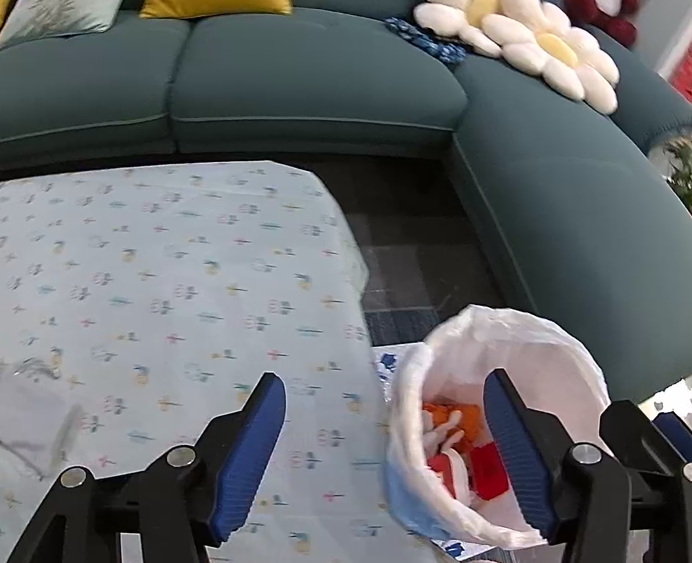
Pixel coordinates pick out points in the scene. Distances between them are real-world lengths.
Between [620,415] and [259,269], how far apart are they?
14.17 inches

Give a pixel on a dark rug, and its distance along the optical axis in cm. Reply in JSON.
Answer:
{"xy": [419, 253], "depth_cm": 108.6}

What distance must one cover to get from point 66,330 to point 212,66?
2.178ft

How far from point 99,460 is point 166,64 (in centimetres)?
81.0

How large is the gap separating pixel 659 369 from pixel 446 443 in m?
0.433

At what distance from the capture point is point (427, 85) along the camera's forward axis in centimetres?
87.4

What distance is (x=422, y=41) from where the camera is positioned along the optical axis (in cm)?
95.5

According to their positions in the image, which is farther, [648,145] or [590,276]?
[648,145]

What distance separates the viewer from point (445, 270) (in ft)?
3.514

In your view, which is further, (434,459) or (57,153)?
(57,153)

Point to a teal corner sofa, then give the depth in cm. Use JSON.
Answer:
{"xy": [315, 70], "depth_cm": 80.0}

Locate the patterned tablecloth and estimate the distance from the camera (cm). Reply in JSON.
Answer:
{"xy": [134, 273], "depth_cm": 38.1}

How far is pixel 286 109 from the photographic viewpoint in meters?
0.799

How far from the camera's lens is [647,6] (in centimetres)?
105.9

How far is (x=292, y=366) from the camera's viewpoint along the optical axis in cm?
36.3

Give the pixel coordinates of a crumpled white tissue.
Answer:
[28,414]

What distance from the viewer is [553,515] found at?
0.063 meters

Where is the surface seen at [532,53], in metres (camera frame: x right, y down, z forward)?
(0.580, -0.731, 1.021)

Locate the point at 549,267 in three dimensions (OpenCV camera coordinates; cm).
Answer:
(36.0, -2.4, 64.5)

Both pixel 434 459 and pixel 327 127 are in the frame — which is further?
pixel 327 127

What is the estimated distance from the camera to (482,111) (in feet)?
2.855

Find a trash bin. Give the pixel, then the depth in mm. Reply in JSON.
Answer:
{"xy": [543, 343], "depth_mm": 411}
